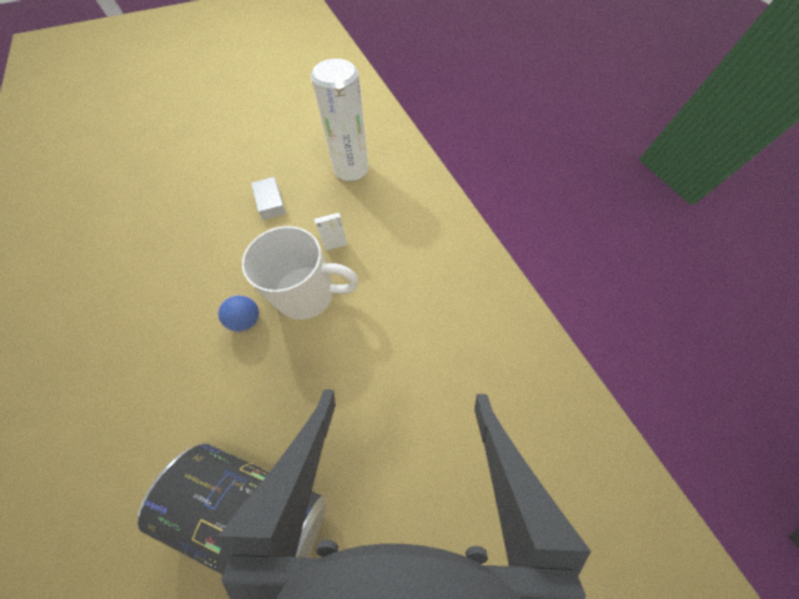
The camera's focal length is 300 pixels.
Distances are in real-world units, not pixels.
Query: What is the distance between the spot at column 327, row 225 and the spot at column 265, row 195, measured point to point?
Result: 127 mm
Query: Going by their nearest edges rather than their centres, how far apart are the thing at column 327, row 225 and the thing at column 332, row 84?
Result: 104 mm
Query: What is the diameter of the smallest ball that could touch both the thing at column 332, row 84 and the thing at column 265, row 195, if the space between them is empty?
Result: 83 mm
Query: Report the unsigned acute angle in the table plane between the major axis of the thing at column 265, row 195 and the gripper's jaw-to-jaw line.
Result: 67 deg
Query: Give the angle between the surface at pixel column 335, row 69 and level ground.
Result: 0 deg
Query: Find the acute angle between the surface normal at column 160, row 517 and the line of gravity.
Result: 20 deg
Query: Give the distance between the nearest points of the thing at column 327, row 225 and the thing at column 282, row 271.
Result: 27 mm
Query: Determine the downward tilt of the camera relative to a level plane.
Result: 64 deg
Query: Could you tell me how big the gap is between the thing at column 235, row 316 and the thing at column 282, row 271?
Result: 14 mm
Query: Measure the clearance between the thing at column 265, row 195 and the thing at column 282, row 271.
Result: 94 mm
